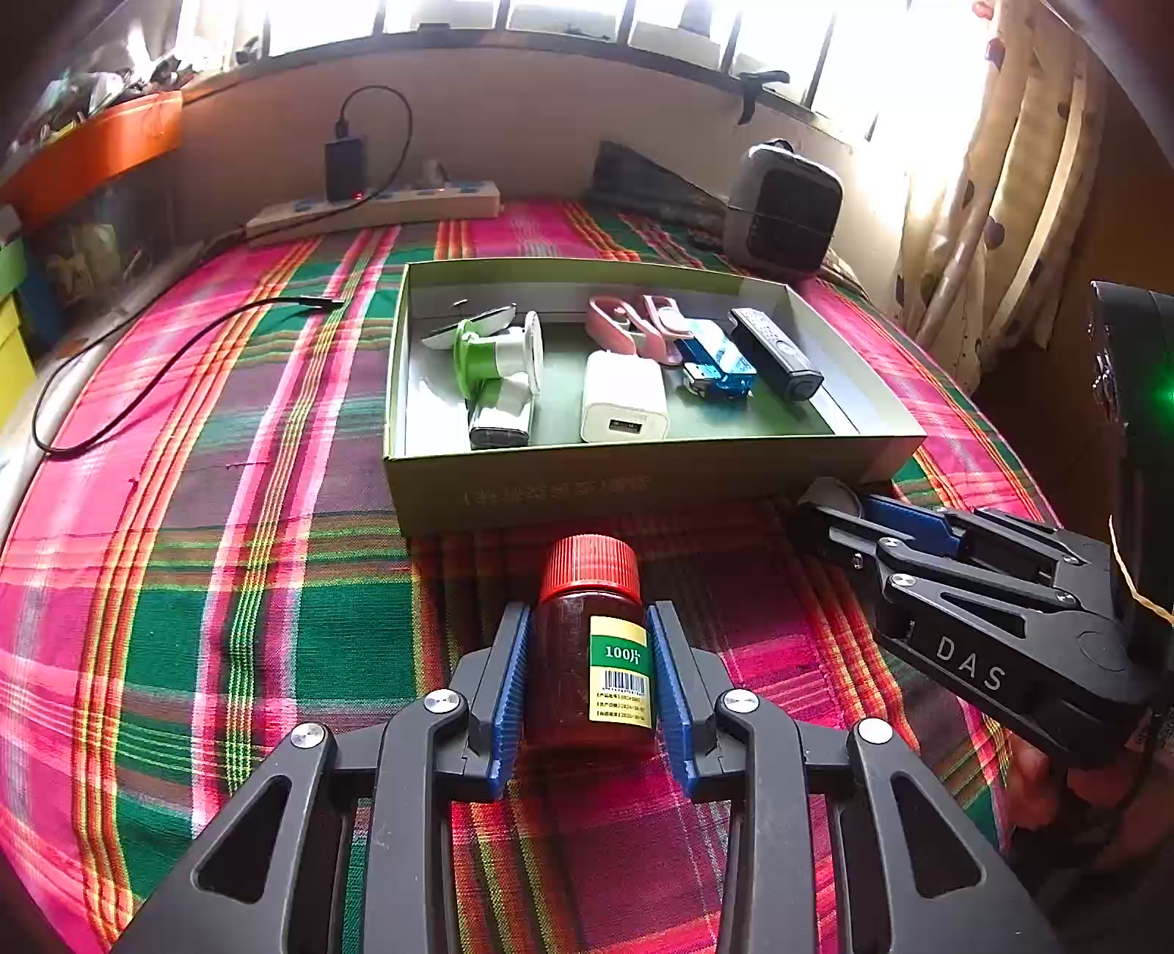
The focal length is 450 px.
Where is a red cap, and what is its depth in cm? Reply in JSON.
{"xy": [588, 561], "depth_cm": 11.4}
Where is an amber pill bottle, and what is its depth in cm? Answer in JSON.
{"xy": [588, 660], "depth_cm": 9.4}
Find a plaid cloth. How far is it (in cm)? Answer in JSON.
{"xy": [213, 581], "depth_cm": 11.3}
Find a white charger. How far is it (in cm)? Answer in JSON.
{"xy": [625, 405], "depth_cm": 16.5}
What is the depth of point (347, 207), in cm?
31.1
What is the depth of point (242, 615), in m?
0.110
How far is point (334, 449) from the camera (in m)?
0.158
